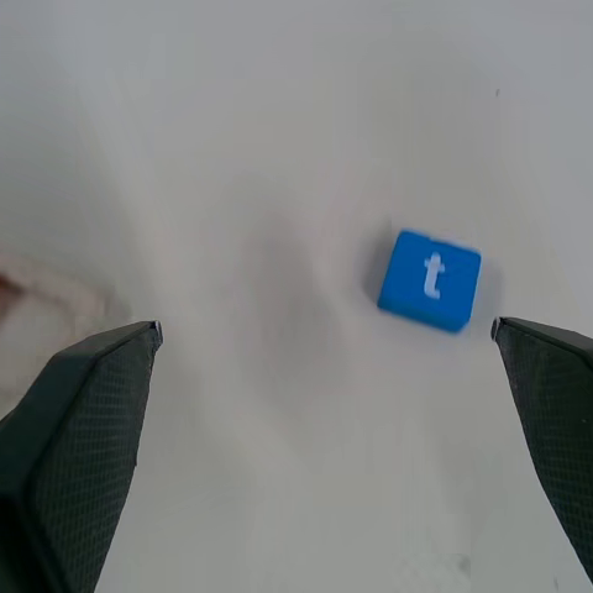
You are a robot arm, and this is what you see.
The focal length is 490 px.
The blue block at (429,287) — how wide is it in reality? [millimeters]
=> 31 mm
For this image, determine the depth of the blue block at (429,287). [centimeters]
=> 17.1 cm
